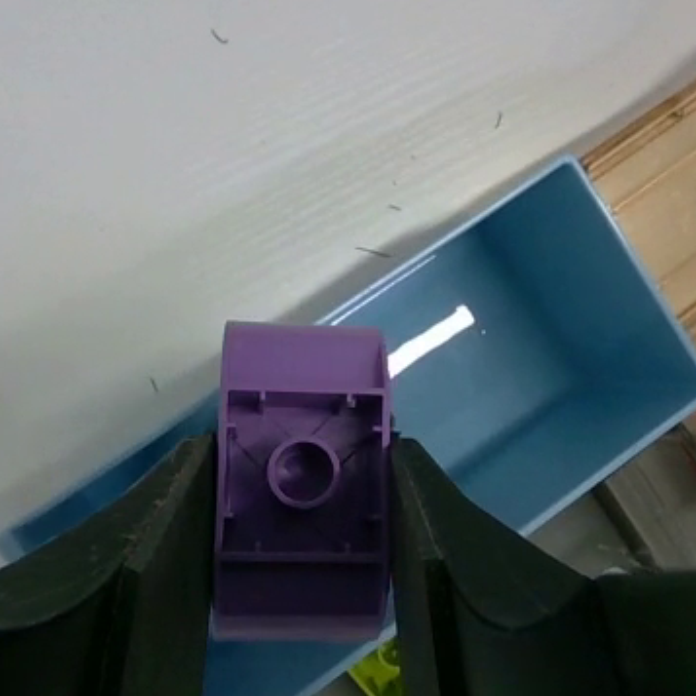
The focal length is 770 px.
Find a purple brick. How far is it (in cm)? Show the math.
Position in the image: (303, 390)
Edges: (300, 638), (308, 328)
Size in the image = √((308 - 300)² + (638 - 328)²) = 310 px
Actual size ≈ 5.6 cm
Depth = focal length × actual size / size in the image = 770 × 5.6 / 310 = 13.9 cm
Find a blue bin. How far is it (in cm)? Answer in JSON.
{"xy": [541, 361], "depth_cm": 26.1}
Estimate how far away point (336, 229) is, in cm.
25.5
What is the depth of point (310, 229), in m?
0.254
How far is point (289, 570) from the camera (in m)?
0.134
